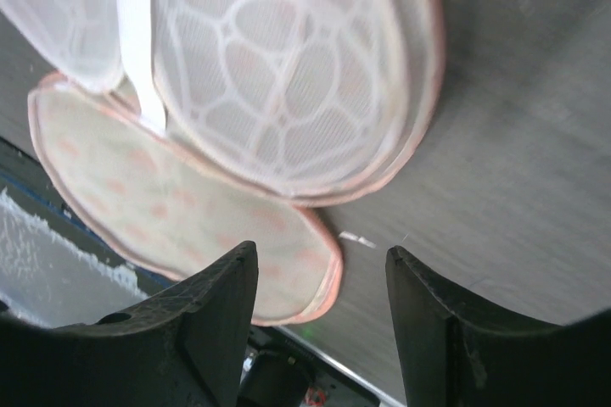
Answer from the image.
Should you shift left or right to be lined up with the white strap at pixel column 138, row 57?
(1) left
(2) right
1
Is the white strap at pixel column 138, row 57 still farther away than 16 centimetres along the line the tool tip is pointing?
(1) No
(2) Yes
1
